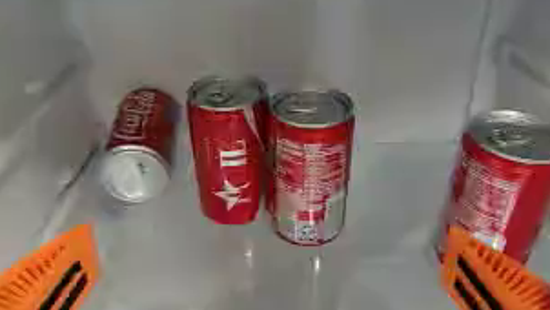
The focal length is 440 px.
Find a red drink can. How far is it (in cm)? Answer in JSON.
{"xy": [314, 123], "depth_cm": 26.5}
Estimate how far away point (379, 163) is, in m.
0.46
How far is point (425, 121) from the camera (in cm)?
45.3
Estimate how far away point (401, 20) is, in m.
0.41
